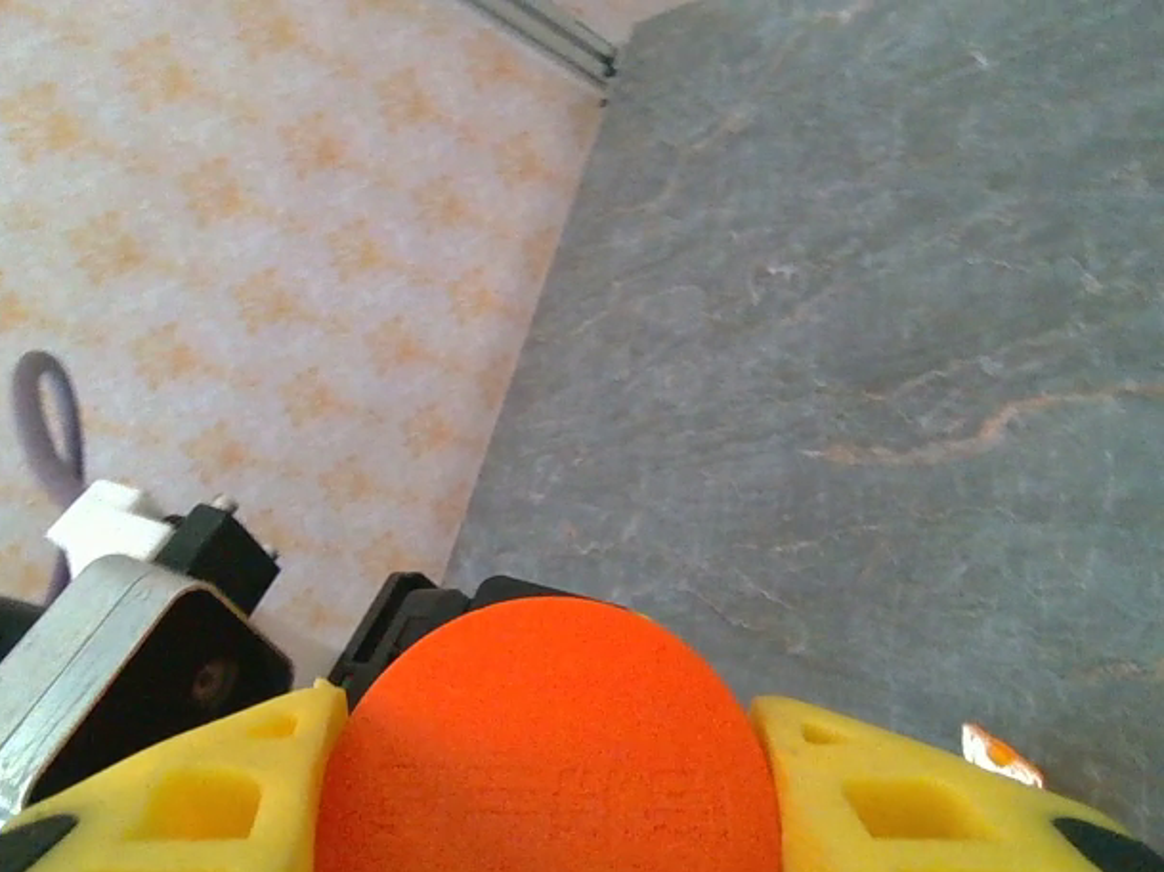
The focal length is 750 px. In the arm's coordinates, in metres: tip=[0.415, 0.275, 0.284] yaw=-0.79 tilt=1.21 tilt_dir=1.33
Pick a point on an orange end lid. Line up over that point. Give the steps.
Orange end lid: at (549, 763)
Where the gripper would land: (563, 733)
Gap right in the picture: about 0.017 m
Gap up in the picture: about -0.006 m
Picture right, in the arm's axes = (cos(yaw), sin(yaw)) = (cos(-0.79), sin(-0.79)) = (0.704, -0.710)
Picture up, in the arm's axes = (-sin(yaw), cos(yaw)) = (0.710, 0.704)
Move = gap right * picture right + gap up * picture up = 0.017 * (0.704, -0.710) + (-0.006) * (0.710, 0.704) = (0.008, -0.016) m
New position = tip + move = (0.415, 0.275) + (0.008, -0.016) = (0.423, 0.259) m
Distance to move = sqrt(0.008^2 + (-0.016)^2) = 0.018 m
Lined up before the move (within 0.02 m)? 0.018 < 0.02, so yes
